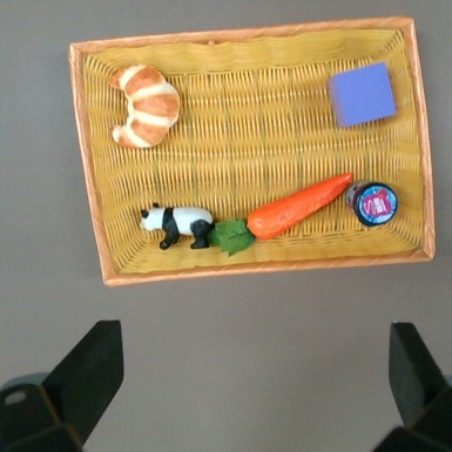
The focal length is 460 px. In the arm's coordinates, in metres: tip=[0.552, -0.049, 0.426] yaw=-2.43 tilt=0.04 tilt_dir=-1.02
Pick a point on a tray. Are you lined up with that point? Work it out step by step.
Tray: at (94, 173)
Going straight down, the gripper lands at: (274, 213)
Gap right in the image ≈ -0.210 m
Gap up in the image ≈ 0.055 m
Image right, in the arm's axes = (cos(yaw), sin(yaw)) = (cos(-2.43), sin(-2.43)) = (-0.757, -0.653)
Image up, in the arm's axes = (-sin(yaw), cos(yaw)) = (0.653, -0.757)
Move = gap right × image right + gap up × image up = -0.210 × (-0.757, -0.653) + 0.055 × (0.653, -0.757) = (0.195, 0.095) m
Target = tip + move = (0.552, -0.049) + (0.195, 0.095) = (0.747, 0.046) m
Distance to move = √(0.195² + 0.095²) = 0.217 m
Lined up (within 0.02 m)? 0.217 ≥ 0.02, so no
